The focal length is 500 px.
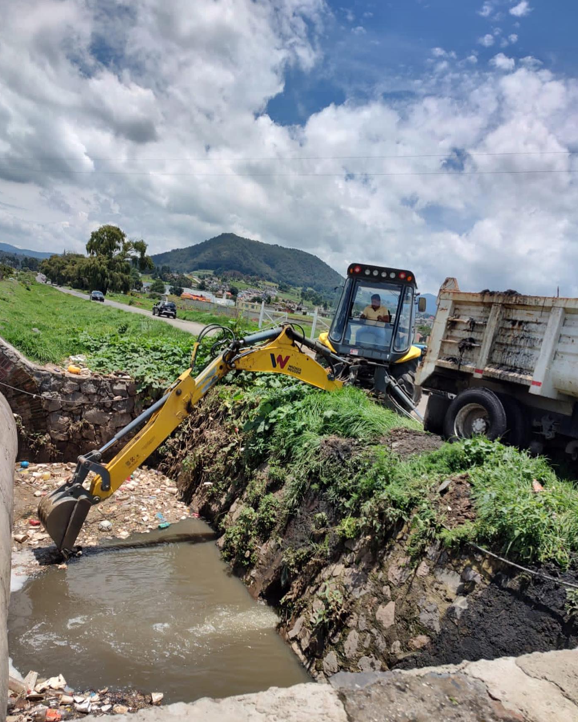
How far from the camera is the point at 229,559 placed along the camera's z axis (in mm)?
6100

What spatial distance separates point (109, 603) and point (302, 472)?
2.38m

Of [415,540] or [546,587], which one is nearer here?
[546,587]

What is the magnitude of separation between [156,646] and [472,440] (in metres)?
3.47

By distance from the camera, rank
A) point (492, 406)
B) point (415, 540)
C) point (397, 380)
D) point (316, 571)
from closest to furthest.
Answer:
point (415, 540)
point (316, 571)
point (492, 406)
point (397, 380)

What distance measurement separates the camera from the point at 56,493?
534 centimetres

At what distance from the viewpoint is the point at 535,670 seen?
274cm

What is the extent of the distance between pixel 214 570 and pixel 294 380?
3260 millimetres

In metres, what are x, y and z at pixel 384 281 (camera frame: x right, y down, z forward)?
(1.62, -1.35, 8.40)

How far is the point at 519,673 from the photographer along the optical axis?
8.85ft

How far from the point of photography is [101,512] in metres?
7.01

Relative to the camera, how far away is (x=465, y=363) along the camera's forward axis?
6482 mm

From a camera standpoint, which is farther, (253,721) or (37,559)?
(37,559)

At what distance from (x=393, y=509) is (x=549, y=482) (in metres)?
1.37

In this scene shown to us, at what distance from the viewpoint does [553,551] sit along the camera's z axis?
3427mm

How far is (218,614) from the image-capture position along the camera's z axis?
500 cm

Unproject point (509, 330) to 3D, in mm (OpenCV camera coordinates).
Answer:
(2680, -377, 6030)

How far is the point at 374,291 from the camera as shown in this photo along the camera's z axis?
848cm

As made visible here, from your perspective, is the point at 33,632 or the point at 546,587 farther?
the point at 33,632

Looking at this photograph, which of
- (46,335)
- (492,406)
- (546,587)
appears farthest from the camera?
(46,335)

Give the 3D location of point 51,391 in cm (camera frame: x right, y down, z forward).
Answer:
(-408, 52, 852)

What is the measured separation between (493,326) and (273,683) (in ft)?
15.0

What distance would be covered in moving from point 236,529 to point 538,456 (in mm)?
3506
